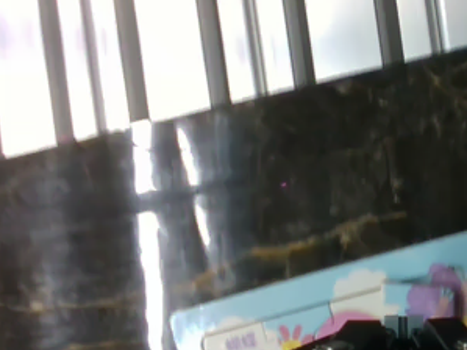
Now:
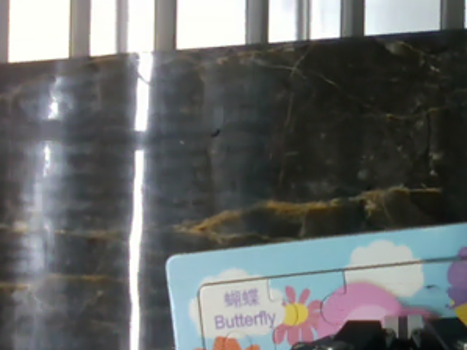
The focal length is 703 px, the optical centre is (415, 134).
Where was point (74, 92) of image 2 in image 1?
[65, 176]
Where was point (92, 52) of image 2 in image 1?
[76, 135]
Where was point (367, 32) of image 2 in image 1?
[318, 77]
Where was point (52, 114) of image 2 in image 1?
[49, 199]
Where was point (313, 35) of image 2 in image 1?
[270, 88]
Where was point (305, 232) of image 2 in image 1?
[290, 272]
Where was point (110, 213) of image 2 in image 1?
[113, 282]
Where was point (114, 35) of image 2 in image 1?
[94, 116]
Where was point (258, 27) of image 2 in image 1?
[220, 89]
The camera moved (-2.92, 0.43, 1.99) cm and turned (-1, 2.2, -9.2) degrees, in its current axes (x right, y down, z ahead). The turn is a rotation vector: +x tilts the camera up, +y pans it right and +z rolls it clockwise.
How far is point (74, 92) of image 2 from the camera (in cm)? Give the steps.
Same point in image 1: (65, 176)
Lens distortion: small
With the camera's turn undone = (65, 176) rotated by (1, -2.2, 9.2) degrees = (30, 105)
Shift in x = 30 - 74 = -44 px
Pixels from centre = 30 - 415 = -385 px
Depth = (focal length * move right - pixels from centre * move ahead) / shift = (703 * (-2.92) - (-385) * 1.99) / (-44) = (-2052.76 - (-766.15)) / (-44) = -1286.61 / (-44) = 29.2 cm
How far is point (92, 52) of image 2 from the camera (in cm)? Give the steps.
Same point in image 1: (76, 135)
Lens distortion: small
With the camera's turn undone = (76, 135) rotated by (1, -2.2, 9.2) degrees = (47, 65)
Shift in x = 47 - 92 = -45 px
Pixels from centre = 47 - 415 = -368 px
Depth = (focal length * move right - pixels from centre * move ahead) / shift = (703 * (-2.92) - (-368) * 1.99) / (-45) = (-2052.76 - (-732.32)) / (-45) = -1320.44 / (-45) = 29.3 cm
